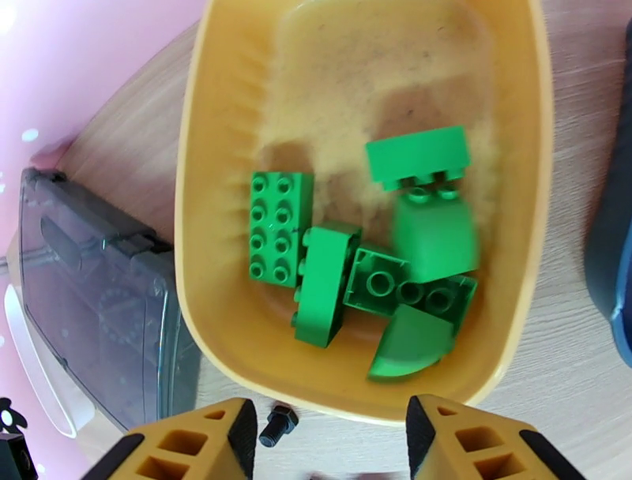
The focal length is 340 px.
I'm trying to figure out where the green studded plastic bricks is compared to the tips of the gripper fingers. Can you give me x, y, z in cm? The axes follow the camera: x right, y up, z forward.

-0.3, 3.3, 7.7

